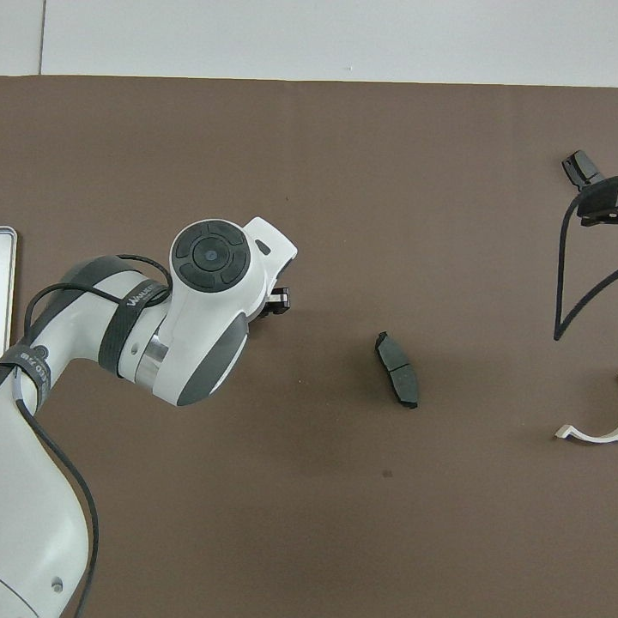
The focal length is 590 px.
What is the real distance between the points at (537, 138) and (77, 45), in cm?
74.3
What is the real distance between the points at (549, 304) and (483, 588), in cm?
42.3
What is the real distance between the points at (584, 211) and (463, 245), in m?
0.365
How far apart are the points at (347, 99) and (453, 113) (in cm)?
16.9
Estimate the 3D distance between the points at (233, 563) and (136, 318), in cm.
45.5
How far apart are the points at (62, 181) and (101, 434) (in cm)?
38.7
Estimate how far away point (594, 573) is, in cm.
83.3
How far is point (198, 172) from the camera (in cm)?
90.4
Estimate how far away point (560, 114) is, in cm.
92.6
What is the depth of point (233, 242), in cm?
52.9
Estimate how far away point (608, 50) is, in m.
0.943
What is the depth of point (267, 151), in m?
0.916
